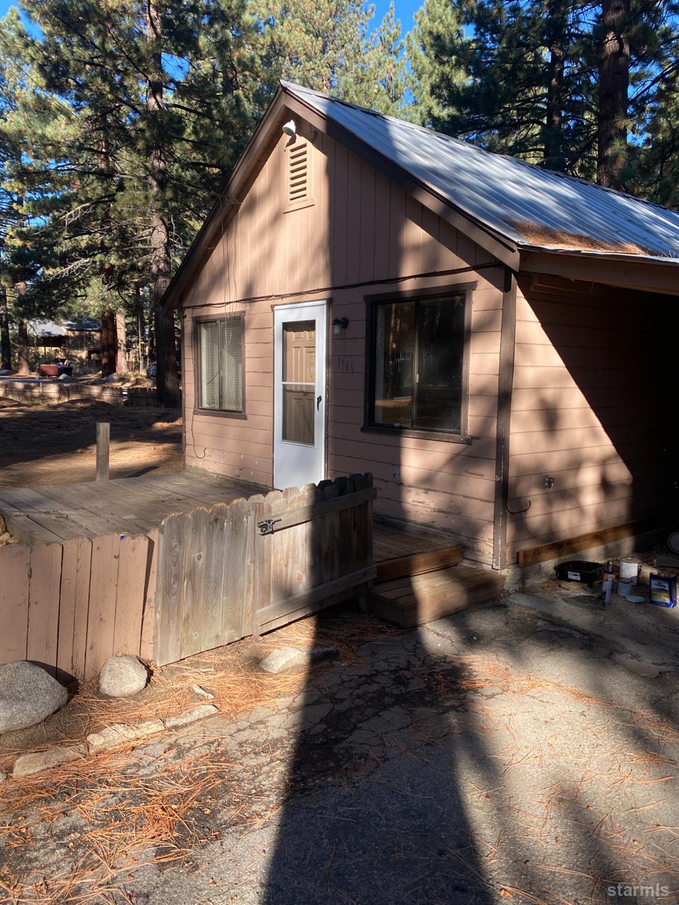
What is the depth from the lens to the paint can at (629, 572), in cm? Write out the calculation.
Edge pixels: (632, 558), (632, 585)
Actual span parallel to the image plane ≈ 24.4 cm
Span in the image = 585 - 558 = 27 px
Focal length ≈ 690 px
Depth = focal length · actual span / span in the image = 690 · 24.4 / 27 = 623.6 cm
